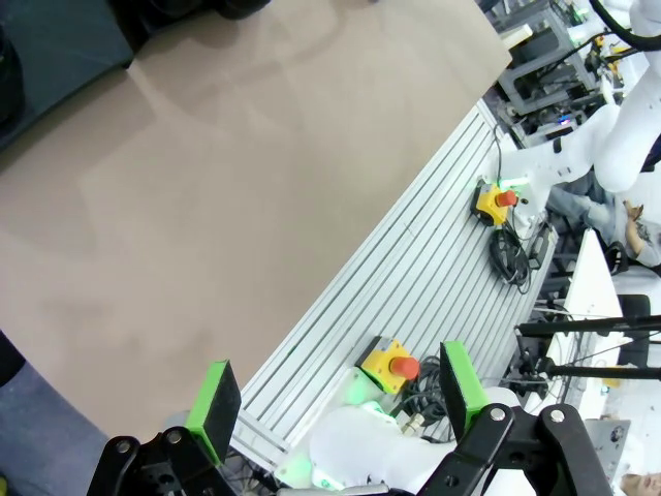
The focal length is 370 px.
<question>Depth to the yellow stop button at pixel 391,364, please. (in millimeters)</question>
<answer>about 625 mm</answer>
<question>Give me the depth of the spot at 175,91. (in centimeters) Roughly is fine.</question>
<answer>about 40 cm</answer>
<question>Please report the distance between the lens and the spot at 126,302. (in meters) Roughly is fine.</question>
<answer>about 0.35 m</answer>
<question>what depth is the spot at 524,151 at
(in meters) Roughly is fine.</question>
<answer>about 0.89 m</answer>
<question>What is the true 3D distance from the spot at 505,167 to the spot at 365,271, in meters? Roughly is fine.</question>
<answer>about 0.53 m</answer>
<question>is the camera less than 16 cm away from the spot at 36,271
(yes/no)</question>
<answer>no</answer>
